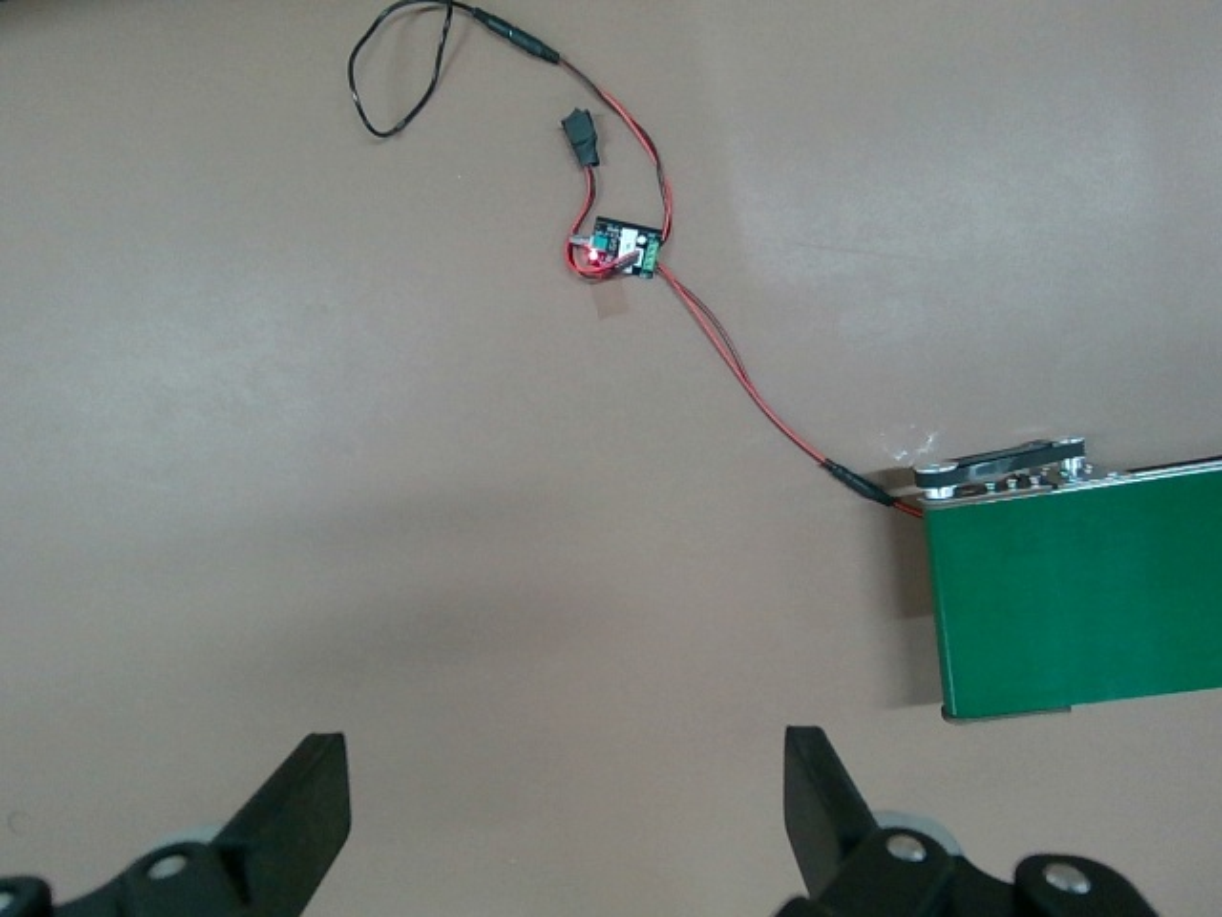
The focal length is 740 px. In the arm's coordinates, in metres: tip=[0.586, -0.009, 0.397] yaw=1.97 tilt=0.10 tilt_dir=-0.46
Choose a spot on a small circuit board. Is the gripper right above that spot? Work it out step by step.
Small circuit board: at (613, 239)
Going straight down, the gripper lands at: (644, 466)
Gap right in the picture ≈ -0.019 m
Gap up in the picture ≈ 0.165 m
Picture right, in the arm's axes = (cos(yaw), sin(yaw)) = (cos(1.97), sin(1.97)) = (-0.389, 0.921)
Picture up, in the arm's axes = (-sin(yaw), cos(yaw)) = (-0.921, -0.389)
Move = gap right × picture right + gap up × picture up = -0.019 × (-0.389, 0.921) + 0.165 × (-0.921, -0.389) = (-0.145, -0.082) m
Target = tip + move = (0.586, -0.009) + (-0.145, -0.082) = (0.441, -0.091) m
Distance to move = √((-0.145)² + (-0.082)²) = 0.167 m
Lined up (within 0.02 m)? 0.167 ≥ 0.02, so no
